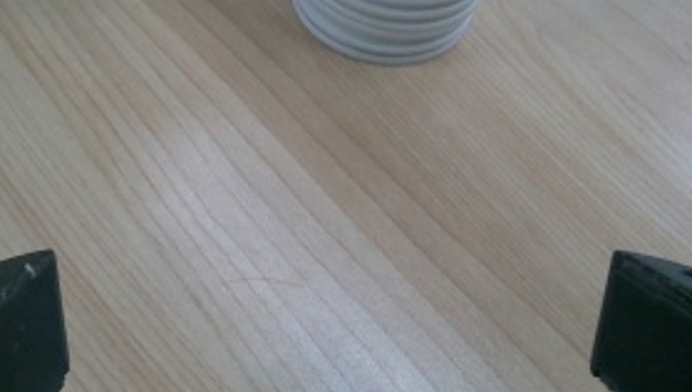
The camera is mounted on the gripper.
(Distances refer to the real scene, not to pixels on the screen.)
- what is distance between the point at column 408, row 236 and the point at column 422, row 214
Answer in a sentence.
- The 3D distance between the point at column 408, row 236 and the point at column 422, row 214 comes to 1.0 cm.
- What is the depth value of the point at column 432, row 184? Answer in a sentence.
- The distance from the camera to the point at column 432, row 184 comes out to 18.5 cm.
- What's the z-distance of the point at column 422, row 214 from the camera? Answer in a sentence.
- In this image, the depth of the point at column 422, row 214 is roughly 17.8 cm.
